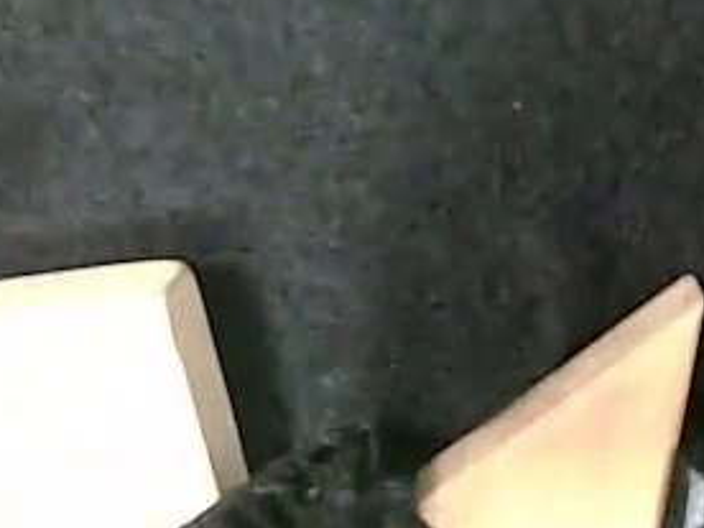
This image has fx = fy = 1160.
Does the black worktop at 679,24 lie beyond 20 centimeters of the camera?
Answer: no
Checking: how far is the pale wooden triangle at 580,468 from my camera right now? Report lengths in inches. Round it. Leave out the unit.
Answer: 4
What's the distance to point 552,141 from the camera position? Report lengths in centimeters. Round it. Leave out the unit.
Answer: 11
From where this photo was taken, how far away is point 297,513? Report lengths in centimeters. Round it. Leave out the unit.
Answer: 11
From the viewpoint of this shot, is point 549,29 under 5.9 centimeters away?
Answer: no
